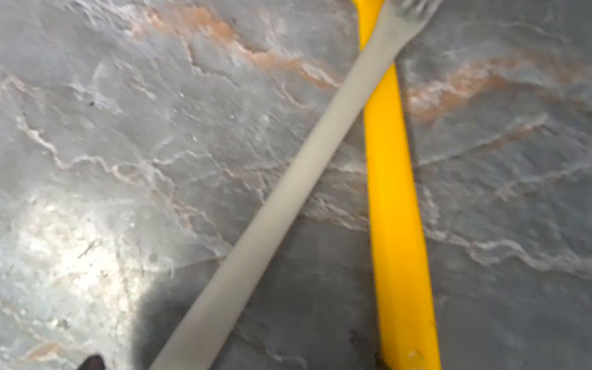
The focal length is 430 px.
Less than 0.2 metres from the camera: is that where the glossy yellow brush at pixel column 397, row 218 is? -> yes
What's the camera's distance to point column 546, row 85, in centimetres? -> Roughly 10.4 centimetres.
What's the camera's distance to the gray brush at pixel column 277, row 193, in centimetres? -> Around 10.3 centimetres.
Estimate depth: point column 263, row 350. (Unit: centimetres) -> Depth: 10.7 centimetres.
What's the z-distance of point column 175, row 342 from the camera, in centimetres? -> The depth is 10.1 centimetres.
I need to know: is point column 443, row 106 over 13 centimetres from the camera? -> no
